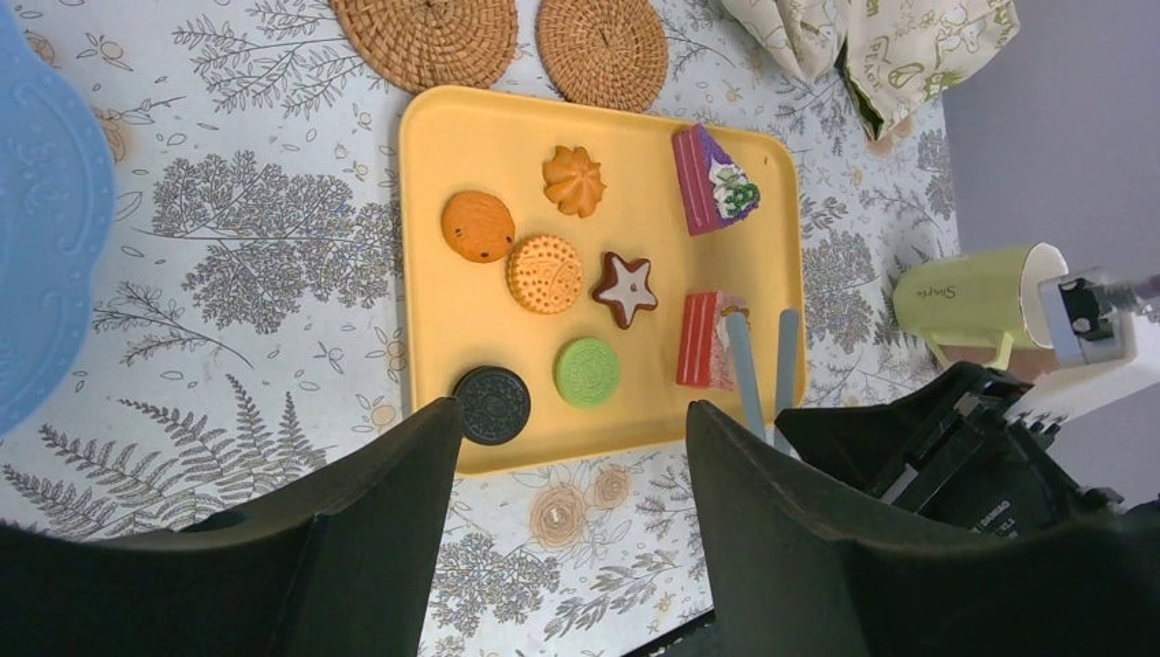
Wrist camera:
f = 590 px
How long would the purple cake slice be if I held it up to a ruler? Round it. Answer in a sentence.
It measures roughly 6 centimetres.
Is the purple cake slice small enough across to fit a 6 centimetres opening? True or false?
True.
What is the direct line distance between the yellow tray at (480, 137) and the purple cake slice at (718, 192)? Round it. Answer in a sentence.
I get 16 centimetres.
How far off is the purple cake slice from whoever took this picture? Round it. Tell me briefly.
Estimated at 39 centimetres.
